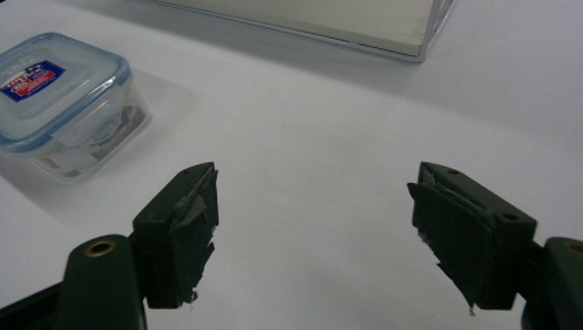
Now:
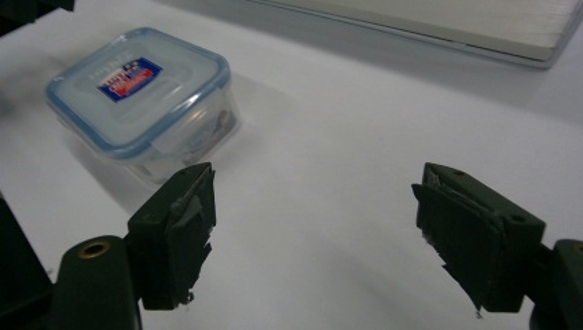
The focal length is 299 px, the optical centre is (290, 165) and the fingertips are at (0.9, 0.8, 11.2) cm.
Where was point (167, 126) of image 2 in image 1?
[67, 120]
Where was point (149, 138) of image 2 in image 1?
[49, 131]
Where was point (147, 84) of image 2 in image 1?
[50, 84]
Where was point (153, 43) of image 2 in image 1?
[57, 47]
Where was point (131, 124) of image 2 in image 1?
[31, 120]
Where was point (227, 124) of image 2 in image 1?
[135, 118]
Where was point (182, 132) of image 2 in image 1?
[84, 126]
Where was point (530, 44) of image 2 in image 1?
[403, 42]
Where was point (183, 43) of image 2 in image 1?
[86, 46]
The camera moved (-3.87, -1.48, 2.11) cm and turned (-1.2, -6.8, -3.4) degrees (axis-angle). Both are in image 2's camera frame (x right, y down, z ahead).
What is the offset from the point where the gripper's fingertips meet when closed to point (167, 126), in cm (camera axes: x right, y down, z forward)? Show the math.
Same point in image 1: (67, 120)
Lens distortion: small
With the camera's turn undone = (67, 120) rotated by (1.2, 6.8, 3.4) degrees = (120, 106)
Parallax in x = 120 - 167 = -47 px
Pixels from centre = 120 - 290 = -170 px
Depth = (focal length * move right - pixels from centre * move ahead) / parallax = (299 * (-3.87) - (-170) * 2.11) / (-47) = (-1157.13 - (-358.7)) / (-47) = -798.43 / (-47) = 17.0 cm
Right of the camera = (x - centre x) * depth / focal length = (167 - 290) * 17.0 / 299 = -7.0 cm
Down from the camera = (y - centre y) * depth / focal length = (126 - 165) * 17.0 / 299 = -2.2 cm
Offset = (right, down, depth) - fingertips = (-7.0, -2.2, 17.0) - (0.9, 0.8, 11.2) = (-7.9, -3.0, 5.8) cm
If I closed now, would that point be between the fingertips? no
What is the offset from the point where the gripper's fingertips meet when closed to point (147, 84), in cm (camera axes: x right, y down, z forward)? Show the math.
Same point in image 1: (50, 84)
Lens distortion: small
With the camera's turn undone = (50, 84) rotated by (1.2, 6.8, 3.4) degrees = (107, 72)
Parallax in x = 107 - 147 = -40 px
Pixels from centre = 107 - 290 = -183 px
Depth = (focal length * move right - pixels from centre * move ahead) / parallax = (299 * (-3.87) - (-183) * 2.11) / (-40) = (-1157.13 - (-386.13)) / (-40) = -771 / (-40) = 19.3 cm
Right of the camera = (x - centre x) * depth / focal length = (147 - 290) * 19.3 / 299 = -9.2 cm
Down from the camera = (y - centre y) * depth / focal length = (84 - 165) * 19.3 / 299 = -5.2 cm
Offset = (right, down, depth) - fingertips = (-9.2, -5.2, 19.3) - (0.9, 0.8, 11.2) = (-10.1, -6.0, 8.1) cm
If I closed now, would that point be between the fingertips? no
